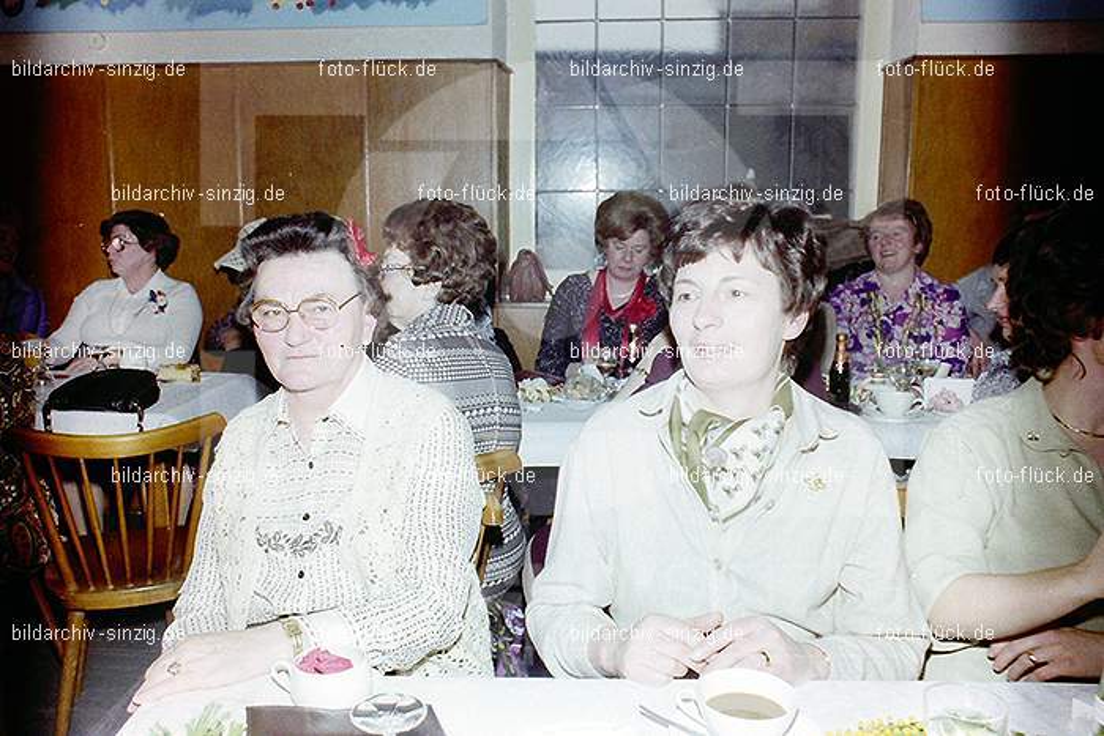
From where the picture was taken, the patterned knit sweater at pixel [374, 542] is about 2.0 metres away.
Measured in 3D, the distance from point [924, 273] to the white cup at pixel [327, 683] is 1.6 metres.
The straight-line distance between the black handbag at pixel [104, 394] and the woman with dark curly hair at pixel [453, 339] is 0.8 metres.
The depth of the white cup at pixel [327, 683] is 1.7 metres.
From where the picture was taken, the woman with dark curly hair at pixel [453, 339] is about 2.4 metres away.
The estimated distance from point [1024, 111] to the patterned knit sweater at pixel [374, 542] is 1.5 metres.
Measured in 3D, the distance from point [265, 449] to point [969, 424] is 1.1 metres.
